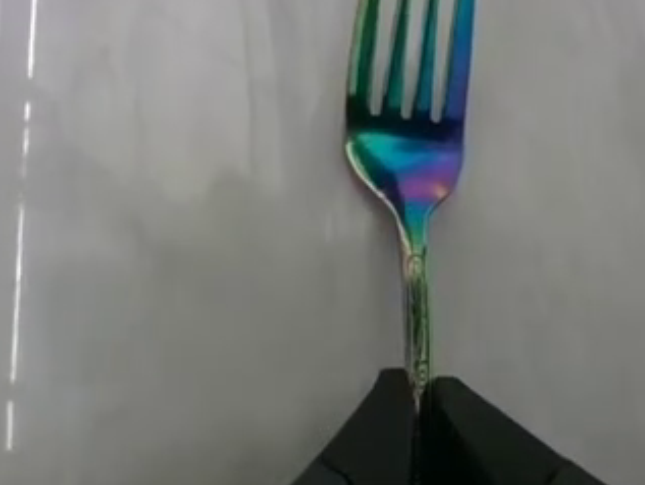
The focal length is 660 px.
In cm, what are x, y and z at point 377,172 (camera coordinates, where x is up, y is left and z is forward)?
(1.3, -1.0, 12.4)

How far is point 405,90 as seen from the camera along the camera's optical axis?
0.422ft

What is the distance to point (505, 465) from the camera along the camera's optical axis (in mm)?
71

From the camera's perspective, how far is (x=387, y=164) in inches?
4.90

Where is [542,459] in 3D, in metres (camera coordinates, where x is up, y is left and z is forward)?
(-0.025, -0.025, 0.073)

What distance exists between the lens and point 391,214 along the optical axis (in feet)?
0.418

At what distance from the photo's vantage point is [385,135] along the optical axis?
12.6cm

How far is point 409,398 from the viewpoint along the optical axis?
0.311 ft

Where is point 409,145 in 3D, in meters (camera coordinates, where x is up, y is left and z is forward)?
(0.018, -0.017, 0.125)

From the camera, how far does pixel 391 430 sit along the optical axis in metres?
0.081

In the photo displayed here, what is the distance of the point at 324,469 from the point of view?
71 mm

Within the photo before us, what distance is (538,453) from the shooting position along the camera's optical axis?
2.91 inches
